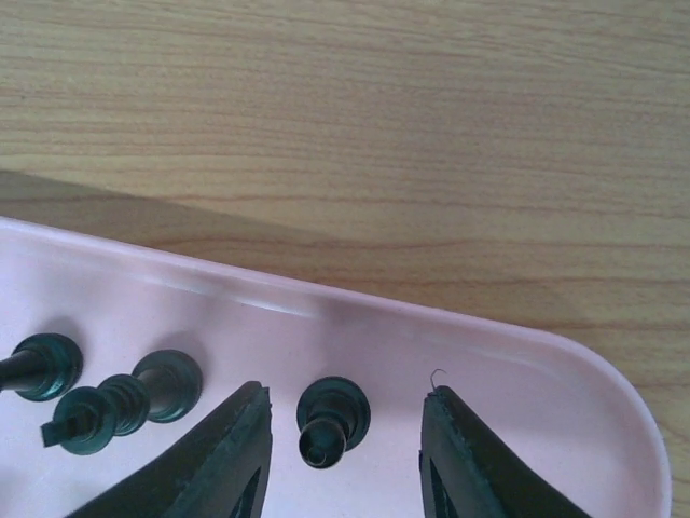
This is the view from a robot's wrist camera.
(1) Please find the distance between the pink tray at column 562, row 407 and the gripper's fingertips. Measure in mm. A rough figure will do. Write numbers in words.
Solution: Fifty-eight millimetres.
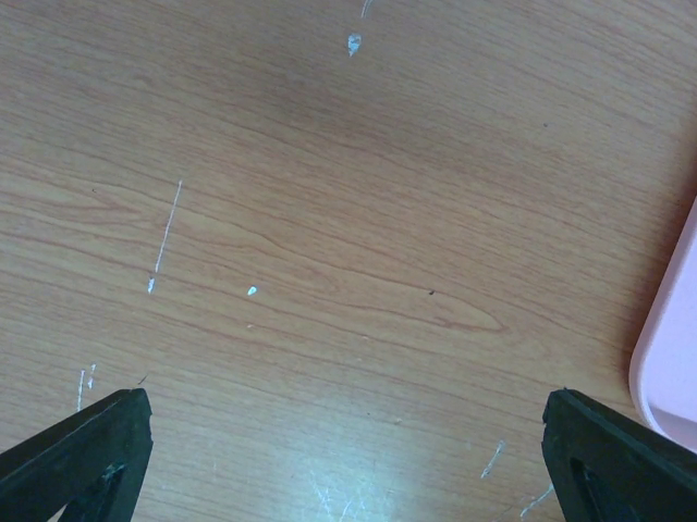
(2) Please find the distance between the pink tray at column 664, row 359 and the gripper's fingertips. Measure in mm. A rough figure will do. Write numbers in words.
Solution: One hundred seventy millimetres.
